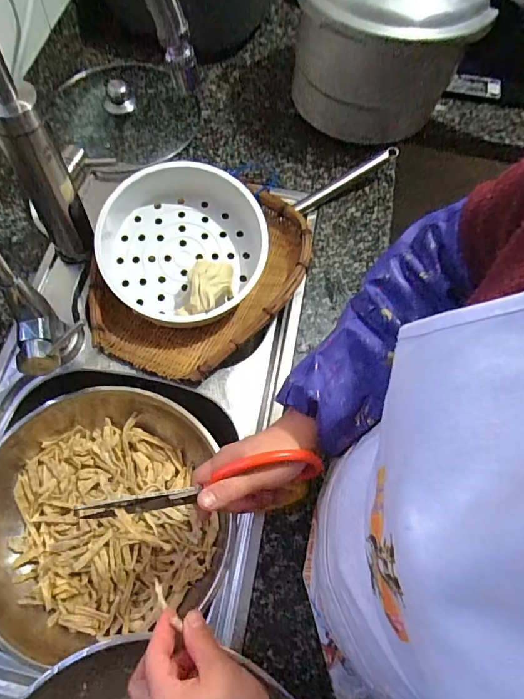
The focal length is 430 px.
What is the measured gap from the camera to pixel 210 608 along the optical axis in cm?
43.2

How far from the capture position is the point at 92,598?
0.46 metres

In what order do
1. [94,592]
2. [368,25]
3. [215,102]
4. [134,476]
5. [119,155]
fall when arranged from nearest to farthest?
[94,592] → [134,476] → [368,25] → [119,155] → [215,102]

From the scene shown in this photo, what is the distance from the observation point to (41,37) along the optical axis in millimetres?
791

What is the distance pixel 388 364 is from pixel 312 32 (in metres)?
0.51

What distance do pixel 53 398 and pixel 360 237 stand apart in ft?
1.60

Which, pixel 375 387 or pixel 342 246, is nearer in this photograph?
pixel 375 387

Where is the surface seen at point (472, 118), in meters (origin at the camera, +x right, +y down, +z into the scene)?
(0.349, -0.388, 0.812)

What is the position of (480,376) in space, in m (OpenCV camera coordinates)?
(0.087, 0.012, 0.186)

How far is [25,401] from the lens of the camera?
51.5cm

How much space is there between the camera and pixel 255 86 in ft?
2.67

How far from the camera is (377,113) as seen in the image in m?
0.72

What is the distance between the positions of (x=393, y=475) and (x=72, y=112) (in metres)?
0.85

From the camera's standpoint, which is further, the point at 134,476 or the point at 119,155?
the point at 119,155

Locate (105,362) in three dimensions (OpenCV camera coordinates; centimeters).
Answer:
(-21.4, 1.9, 56.0)

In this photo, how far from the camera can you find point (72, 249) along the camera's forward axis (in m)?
0.59

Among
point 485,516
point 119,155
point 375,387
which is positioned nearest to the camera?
point 485,516

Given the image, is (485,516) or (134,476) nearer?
(485,516)

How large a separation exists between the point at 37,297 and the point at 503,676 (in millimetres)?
503

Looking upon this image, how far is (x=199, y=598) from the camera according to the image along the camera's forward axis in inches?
18.45

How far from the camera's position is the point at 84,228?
579 mm

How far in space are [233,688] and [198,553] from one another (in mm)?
230

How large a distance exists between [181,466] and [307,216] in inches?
16.55
